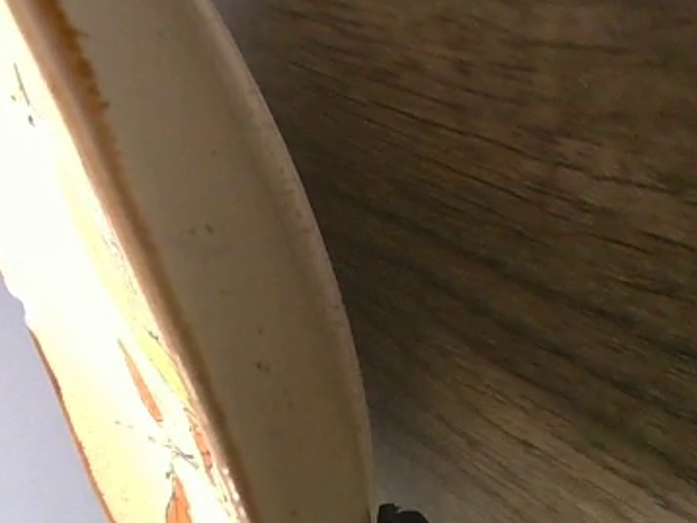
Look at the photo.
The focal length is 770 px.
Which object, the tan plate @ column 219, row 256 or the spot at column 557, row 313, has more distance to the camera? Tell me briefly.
The spot at column 557, row 313 lies farther out.
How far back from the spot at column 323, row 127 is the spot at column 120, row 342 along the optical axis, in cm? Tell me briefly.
4.4 cm behind.
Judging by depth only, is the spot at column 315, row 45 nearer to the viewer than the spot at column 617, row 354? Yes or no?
No
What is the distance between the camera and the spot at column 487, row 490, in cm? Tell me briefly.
About 12.5 cm.
